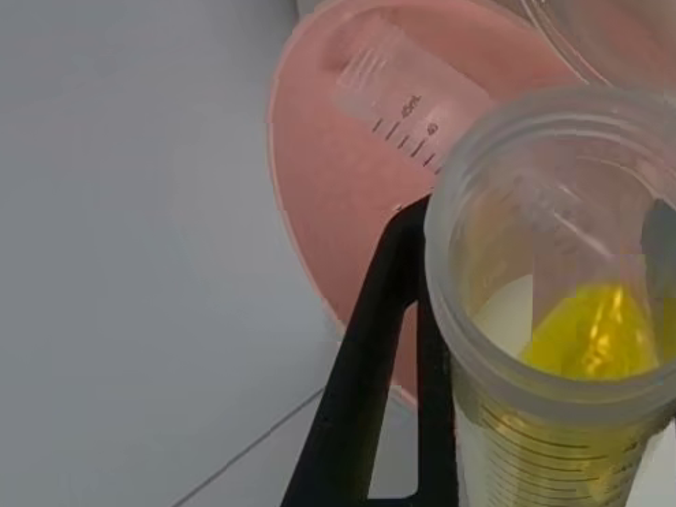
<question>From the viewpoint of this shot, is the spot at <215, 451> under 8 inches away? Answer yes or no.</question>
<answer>no</answer>
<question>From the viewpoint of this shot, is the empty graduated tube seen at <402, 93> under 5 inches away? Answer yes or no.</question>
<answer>no</answer>
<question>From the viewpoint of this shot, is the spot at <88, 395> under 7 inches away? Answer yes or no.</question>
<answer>no</answer>
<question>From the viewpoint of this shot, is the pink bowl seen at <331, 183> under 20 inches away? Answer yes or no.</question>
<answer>yes</answer>
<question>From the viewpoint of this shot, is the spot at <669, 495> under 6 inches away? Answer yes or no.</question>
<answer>no</answer>
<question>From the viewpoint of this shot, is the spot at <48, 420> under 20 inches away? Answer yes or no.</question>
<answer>yes</answer>
